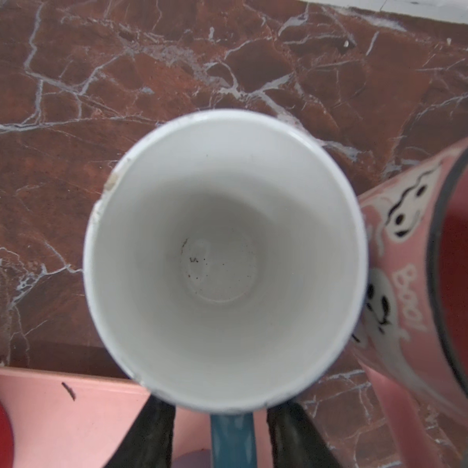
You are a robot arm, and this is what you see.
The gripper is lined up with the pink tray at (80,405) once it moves eight centimetres left and seven centimetres down.
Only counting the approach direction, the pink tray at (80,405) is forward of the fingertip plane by four centimetres.
